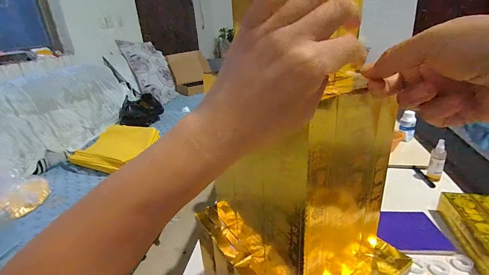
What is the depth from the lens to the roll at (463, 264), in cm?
61.3
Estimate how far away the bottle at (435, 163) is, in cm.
91.0
